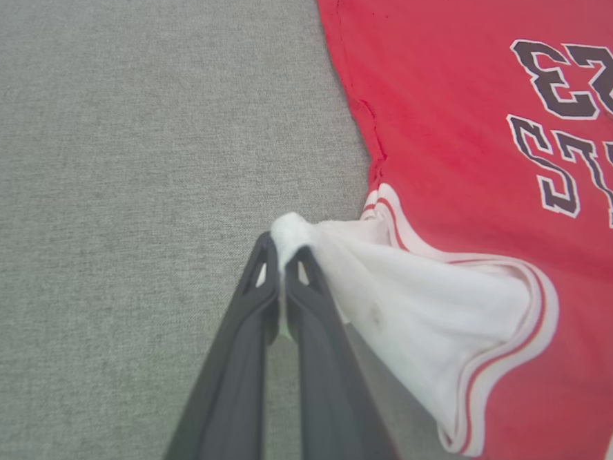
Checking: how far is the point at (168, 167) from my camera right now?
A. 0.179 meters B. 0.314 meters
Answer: A
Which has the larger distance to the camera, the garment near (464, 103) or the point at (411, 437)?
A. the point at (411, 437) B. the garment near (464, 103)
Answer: B
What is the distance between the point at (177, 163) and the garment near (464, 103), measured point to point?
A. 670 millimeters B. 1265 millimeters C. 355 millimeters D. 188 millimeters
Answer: D
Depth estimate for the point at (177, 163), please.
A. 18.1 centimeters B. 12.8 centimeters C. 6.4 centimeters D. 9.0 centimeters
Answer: A
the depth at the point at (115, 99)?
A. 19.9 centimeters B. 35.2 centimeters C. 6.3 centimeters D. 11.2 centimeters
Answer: A
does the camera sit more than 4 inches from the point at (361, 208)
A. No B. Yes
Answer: B
